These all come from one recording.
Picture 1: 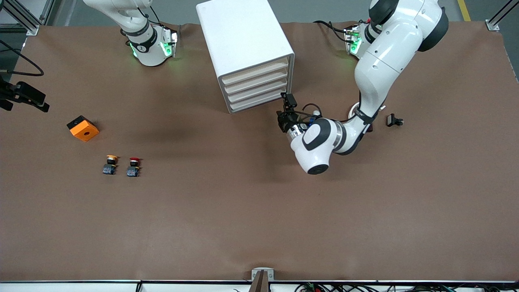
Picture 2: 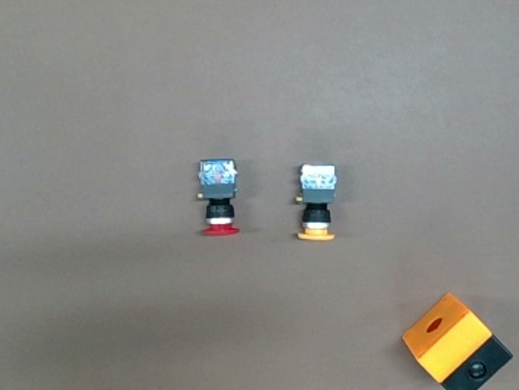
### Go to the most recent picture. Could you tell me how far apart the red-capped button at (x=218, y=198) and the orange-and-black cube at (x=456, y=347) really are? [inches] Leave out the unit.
10.8

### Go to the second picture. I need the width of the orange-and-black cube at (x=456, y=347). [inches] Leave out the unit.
3.5

